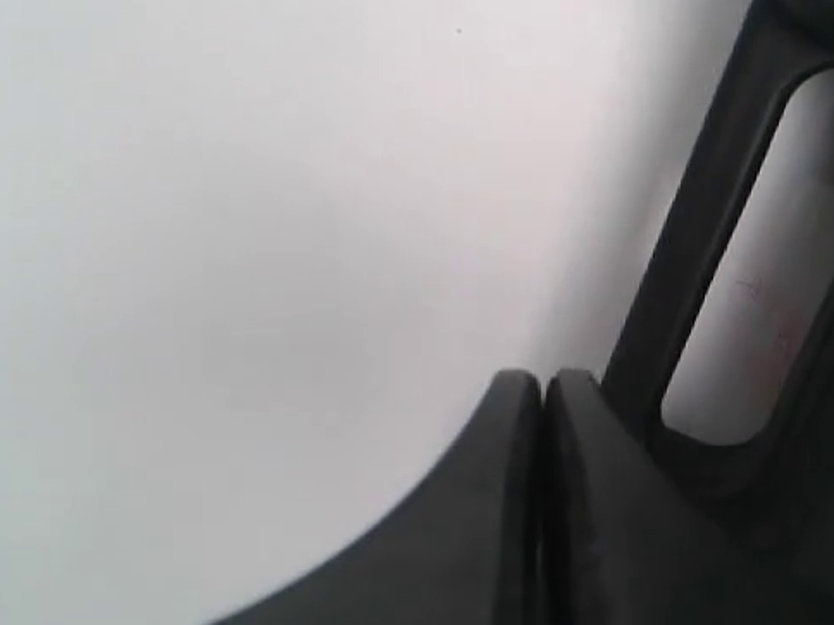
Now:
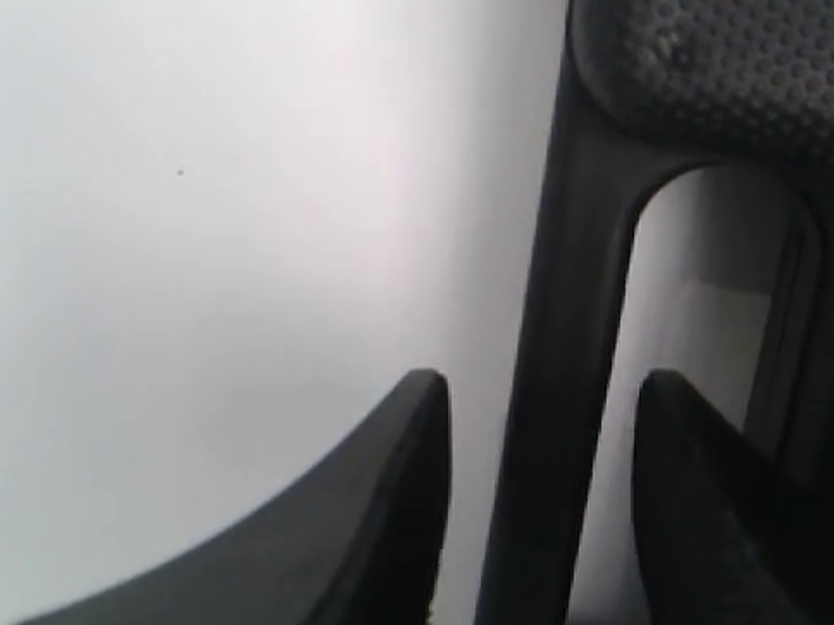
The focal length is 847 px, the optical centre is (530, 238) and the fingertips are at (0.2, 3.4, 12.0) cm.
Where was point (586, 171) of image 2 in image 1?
[761, 54]
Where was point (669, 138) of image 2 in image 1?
[825, 30]
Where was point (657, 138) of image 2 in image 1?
[817, 32]
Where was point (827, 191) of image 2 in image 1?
out of view
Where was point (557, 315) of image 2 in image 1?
[714, 156]
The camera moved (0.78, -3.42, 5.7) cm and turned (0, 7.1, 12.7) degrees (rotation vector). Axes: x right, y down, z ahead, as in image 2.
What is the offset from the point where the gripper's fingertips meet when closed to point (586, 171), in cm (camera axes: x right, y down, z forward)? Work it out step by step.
Match in image 1: (761, 54)
Lens distortion: small
Without the rotation = (761, 54) rotated by (0, -7.1, -12.7) degrees = (608, 24)
Shift in y = 24 - 171 = -147 px
Pixels from centre = 24 - 238 = -214 px
Depth = (focal length · move down - pixels from centre · move ahead) / shift = (847 · (-3.42) - (-214) · 5.7) / (-147) = (-2896.74 - (-1219.8)) / (-147) = -1676.94 / (-147) = 11.4 cm
Right of the camera = (x - centre x) · depth / focal length = (586 - 530) · 11.4 / 847 = 0.8 cm
Down from the camera = (y - centre y) · depth / focal length = (171 - 238) · 11.4 / 847 = -0.9 cm
From the fingertips = (right, down, depth) - fingertips = (0.8, -0.9, 11.4) - (0.2, 3.4, 12.0) = (0.6, -4.3, -0.6) cm
Between the fingers? no
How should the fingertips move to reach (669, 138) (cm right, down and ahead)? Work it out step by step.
Match in image 1: (825, 30)
Lens distortion: small
Without the rotation = (825, 30) rotated by (0, -7.1, -12.7) degrees = (662, -10)
Shift in y = -10 - 138 = -148 px
Pixels from centre = -10 - 238 = -248 px
Depth = (focal length · move down - pixels from centre · move ahead) / shift = (847 · (-3.42) - (-248) · 5.7) / (-148) = (-2896.74 - (-1413.6)) / (-148) = -1483.14 / (-148) = 10.0 cm
Right of the camera = (x - centre x) · depth / focal length = (669 - 530) · 10.0 / 847 = 1.6 cm
Down from the camera = (y - centre y) · depth / focal length = (138 - 238) · 10.0 / 847 = -1.2 cm
From the fingertips = (right, down, depth) - fingertips = (1.6, -1.2, 10.0) - (0.2, 3.4, 12.0) = (1.4, -4.6, -2.0) cm
Between the fingers? no
